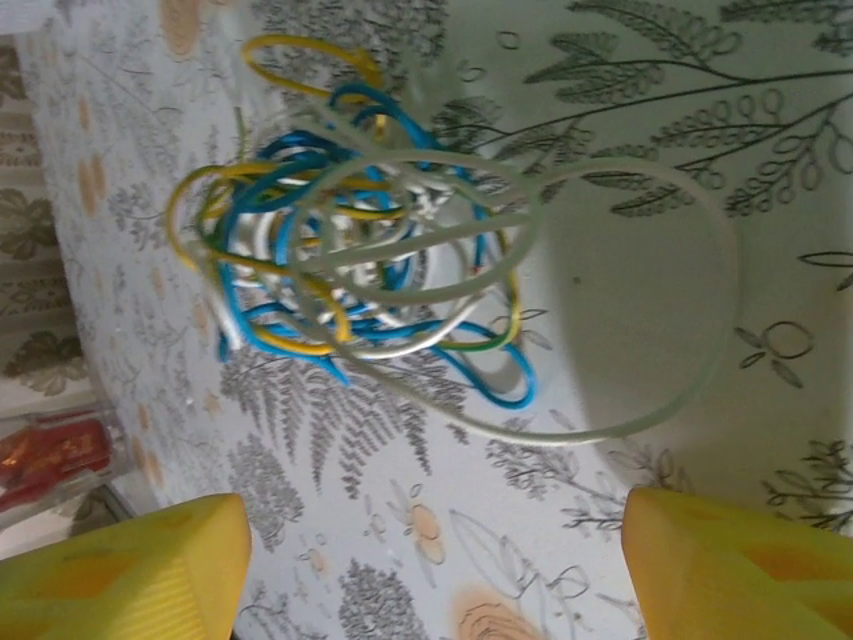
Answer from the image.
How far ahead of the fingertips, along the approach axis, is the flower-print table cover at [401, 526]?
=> 4.6cm ahead.
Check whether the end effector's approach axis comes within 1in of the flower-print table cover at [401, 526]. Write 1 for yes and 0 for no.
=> 0
